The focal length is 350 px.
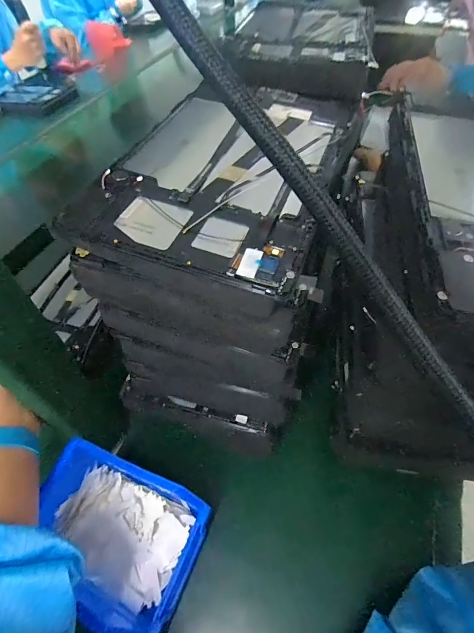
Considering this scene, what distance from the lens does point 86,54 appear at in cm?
139.2

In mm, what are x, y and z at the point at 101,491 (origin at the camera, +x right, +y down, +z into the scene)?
(-130, 168, 339)

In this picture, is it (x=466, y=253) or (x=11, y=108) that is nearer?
(x=466, y=253)

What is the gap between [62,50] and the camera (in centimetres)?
110.6

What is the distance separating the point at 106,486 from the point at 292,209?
307 mm

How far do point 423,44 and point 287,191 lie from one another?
1108 millimetres

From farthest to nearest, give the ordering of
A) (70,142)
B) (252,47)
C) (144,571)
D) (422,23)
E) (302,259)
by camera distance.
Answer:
(70,142) → (422,23) → (252,47) → (144,571) → (302,259)

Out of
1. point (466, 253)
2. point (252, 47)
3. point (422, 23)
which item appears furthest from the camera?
point (422, 23)

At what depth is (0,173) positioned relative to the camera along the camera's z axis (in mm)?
1114

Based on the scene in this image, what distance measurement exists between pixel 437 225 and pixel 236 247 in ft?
0.360

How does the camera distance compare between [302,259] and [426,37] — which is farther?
[426,37]

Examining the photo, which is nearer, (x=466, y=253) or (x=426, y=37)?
(x=466, y=253)

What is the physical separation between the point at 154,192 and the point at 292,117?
6.37 inches

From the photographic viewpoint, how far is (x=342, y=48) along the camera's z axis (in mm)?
357

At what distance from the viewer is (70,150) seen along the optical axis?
3.964 feet

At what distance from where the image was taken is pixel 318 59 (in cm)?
34.7

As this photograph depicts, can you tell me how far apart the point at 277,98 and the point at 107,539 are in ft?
1.420

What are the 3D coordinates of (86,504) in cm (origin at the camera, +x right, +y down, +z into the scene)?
(-14.0, 17.5, 32.8)

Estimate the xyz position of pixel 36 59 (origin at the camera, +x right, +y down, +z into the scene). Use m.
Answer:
(-0.576, -0.735, 1.011)

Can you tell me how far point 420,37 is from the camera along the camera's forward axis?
3.199 ft

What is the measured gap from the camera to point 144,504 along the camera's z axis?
33.6cm

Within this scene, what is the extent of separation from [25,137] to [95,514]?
3.997 ft

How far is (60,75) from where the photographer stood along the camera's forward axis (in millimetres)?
1213
